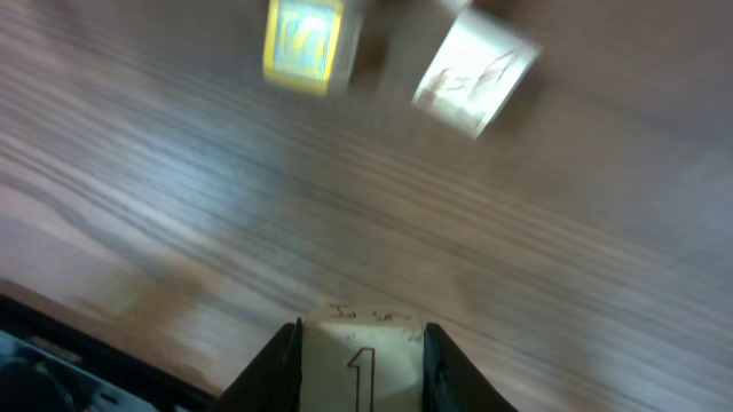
Query: Give me the range from the camera to the twelfth cube seen at (x=361, y=369). (Unit: m)
Result: Roughly 0.087 m
Query: Please compute the straight-line distance between the twelfth cube seen at (x=361, y=369) and the point at (x=586, y=219). (Unit: m)
Result: Roughly 0.139 m
Query: Which one is more in the foreground, the point at (x=360, y=329) or the point at (x=237, y=111)?
Result: The point at (x=360, y=329)
Query: Give me the range from the camera to the point at (x=404, y=112). (Unit: m)
Result: Roughly 0.177 m
Query: Which is closer to the camera if you compare the point at (x=568, y=355) and the point at (x=717, y=295)?
Result: The point at (x=717, y=295)
